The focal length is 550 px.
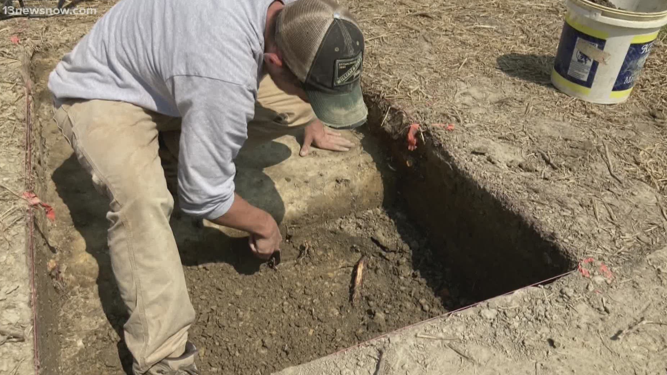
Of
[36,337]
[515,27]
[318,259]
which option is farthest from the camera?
[515,27]

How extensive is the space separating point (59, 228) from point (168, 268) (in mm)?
874

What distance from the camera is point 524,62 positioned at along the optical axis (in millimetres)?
3564

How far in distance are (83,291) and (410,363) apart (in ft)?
5.25

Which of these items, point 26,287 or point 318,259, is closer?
point 26,287

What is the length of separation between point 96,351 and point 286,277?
96 cm

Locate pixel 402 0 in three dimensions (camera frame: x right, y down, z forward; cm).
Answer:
(55, -147, 430)

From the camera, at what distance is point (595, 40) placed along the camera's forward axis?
297cm

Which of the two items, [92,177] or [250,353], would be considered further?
[250,353]

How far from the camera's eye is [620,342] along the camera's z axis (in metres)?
1.91

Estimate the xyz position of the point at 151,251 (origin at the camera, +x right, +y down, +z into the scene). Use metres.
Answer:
(-0.70, 0.25, 2.10)

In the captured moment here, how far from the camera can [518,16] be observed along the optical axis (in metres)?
4.10

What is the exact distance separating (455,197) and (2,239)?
2.04 meters

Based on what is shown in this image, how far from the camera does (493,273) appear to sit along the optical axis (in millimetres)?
2703

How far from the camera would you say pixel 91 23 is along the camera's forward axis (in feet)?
12.6

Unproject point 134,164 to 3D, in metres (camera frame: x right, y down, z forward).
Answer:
(-0.78, -0.09, 2.14)

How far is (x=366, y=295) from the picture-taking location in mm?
2887

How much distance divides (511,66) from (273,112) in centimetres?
168

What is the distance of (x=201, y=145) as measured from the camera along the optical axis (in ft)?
5.93

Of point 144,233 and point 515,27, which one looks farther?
point 515,27

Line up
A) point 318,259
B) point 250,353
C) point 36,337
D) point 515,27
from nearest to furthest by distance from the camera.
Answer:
point 36,337 → point 250,353 → point 318,259 → point 515,27

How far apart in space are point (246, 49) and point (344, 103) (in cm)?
37

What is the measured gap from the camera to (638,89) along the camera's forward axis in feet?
10.9
